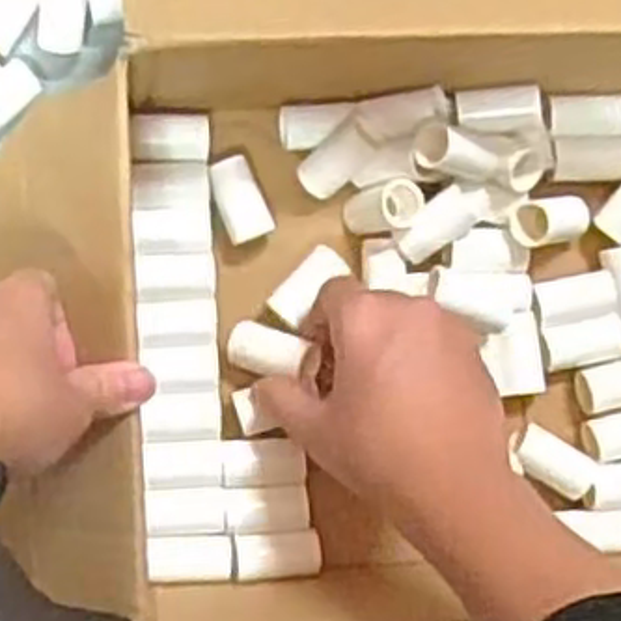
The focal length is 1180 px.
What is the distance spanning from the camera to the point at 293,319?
0.484m

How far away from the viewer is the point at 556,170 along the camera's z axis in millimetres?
506

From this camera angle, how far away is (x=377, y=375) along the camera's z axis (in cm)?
40.2

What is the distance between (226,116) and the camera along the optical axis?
1.624 ft

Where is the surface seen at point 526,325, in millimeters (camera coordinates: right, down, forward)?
(91, 6, 502)

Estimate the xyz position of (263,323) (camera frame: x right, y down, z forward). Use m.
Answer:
(-0.019, 0.005, 0.484)

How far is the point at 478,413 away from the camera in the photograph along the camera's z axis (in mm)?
405

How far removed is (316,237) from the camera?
501 millimetres

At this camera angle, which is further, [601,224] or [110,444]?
[601,224]

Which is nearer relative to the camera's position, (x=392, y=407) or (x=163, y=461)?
(x=392, y=407)

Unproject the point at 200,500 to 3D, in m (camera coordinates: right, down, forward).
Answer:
(-0.045, 0.077, 0.476)

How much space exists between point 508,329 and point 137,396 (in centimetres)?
18.0

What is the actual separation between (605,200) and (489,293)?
0.233 ft

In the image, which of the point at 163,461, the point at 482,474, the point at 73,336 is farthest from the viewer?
the point at 163,461

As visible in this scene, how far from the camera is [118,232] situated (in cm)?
40.0

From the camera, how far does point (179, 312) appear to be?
0.478 meters

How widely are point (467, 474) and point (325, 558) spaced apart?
0.132 m

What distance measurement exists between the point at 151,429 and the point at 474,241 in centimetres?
15.7

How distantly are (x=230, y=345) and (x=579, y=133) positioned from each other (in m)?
0.175

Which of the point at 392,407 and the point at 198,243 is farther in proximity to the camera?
the point at 198,243

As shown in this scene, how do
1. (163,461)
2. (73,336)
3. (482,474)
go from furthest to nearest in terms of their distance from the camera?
1. (163,461)
2. (73,336)
3. (482,474)

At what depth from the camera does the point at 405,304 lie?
0.416 metres
